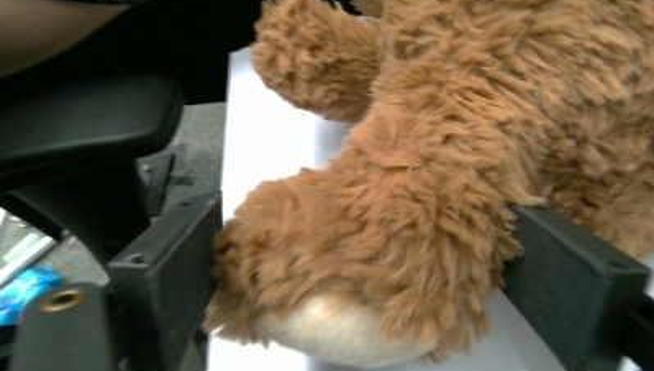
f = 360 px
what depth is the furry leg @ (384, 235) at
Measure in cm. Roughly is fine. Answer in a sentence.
The picture puts the furry leg @ (384, 235) at a depth of 8 centimeters.
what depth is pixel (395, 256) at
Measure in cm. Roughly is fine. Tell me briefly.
The picture puts pixel (395, 256) at a depth of 8 centimeters.
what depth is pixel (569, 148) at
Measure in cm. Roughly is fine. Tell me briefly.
The picture puts pixel (569, 148) at a depth of 11 centimeters.
